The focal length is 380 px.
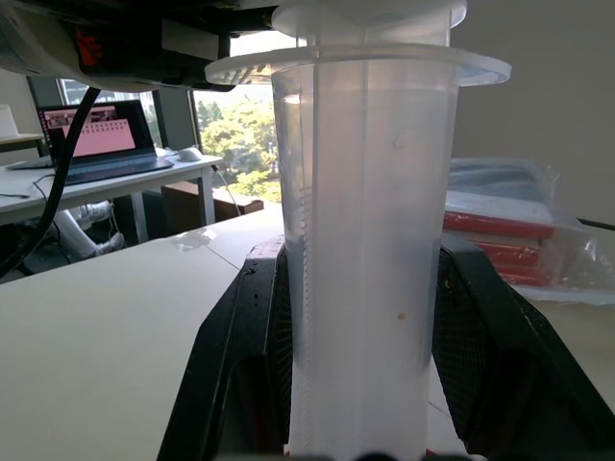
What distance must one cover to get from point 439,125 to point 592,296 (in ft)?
1.101

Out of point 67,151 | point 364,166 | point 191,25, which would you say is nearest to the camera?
point 364,166

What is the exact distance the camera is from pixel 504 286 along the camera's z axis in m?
0.068

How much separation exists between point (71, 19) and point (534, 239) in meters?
0.378

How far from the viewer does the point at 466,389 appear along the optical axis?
0.222 ft

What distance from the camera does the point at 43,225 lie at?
7.21 inches

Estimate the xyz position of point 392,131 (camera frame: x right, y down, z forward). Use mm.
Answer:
(16, -18, 68)

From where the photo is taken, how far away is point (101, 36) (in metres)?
0.100

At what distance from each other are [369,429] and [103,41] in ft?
0.392

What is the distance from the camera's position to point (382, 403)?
0.085 meters

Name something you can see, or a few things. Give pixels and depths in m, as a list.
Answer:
- syringe (360,240): 0.073 m

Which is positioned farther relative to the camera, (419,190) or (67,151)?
(67,151)

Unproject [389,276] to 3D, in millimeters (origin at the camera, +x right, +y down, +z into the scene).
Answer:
(17, 9, 75)

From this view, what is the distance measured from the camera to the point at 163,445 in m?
0.054

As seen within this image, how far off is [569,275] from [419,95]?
352 millimetres

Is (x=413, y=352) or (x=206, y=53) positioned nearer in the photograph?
(x=413, y=352)

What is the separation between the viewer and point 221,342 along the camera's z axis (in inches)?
2.48

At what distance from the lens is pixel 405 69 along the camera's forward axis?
0.213ft
